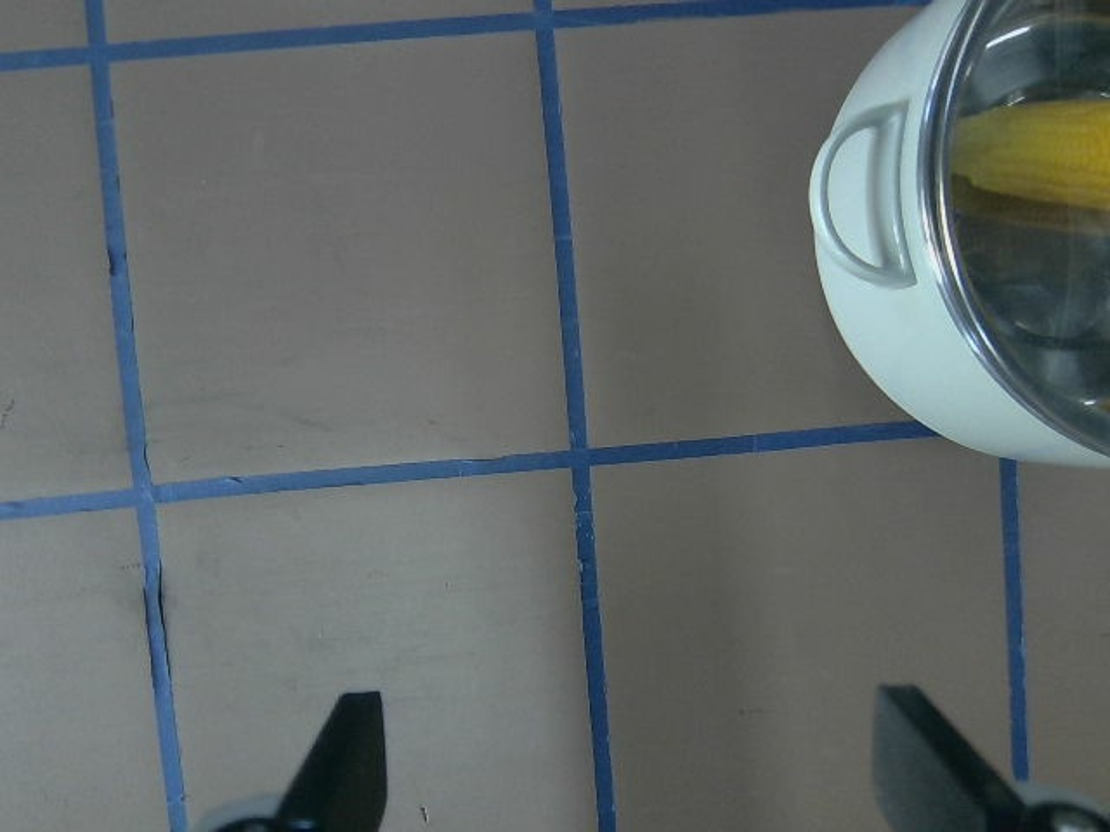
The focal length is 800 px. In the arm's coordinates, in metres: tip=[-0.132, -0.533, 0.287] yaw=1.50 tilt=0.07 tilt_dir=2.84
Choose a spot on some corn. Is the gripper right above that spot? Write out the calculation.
Corn: at (1043, 151)
Going straight down, the gripper lands at: (574, 503)
Gap right in the picture ≈ 0.206 m
Gap up in the picture ≈ 0.166 m
Picture right, in the arm's axes = (cos(yaw), sin(yaw)) = (cos(1.50), sin(1.50)) = (0.071, 0.997)
Picture up, in the arm's axes = (-sin(yaw), cos(yaw)) = (-0.997, 0.071)
Move = gap right * picture right + gap up * picture up = 0.206 * (0.071, 0.997) + 0.166 * (-0.997, 0.071) = (-0.151, 0.217) m
Goal = tip + move = (-0.132, -0.533) + (-0.151, 0.217) = (-0.283, -0.316) m
Length of the move = sqrt((-0.151)^2 + 0.217^2) = 0.264 m
Lined up (within 0.02 m)? 0.264 >= 0.02, so no
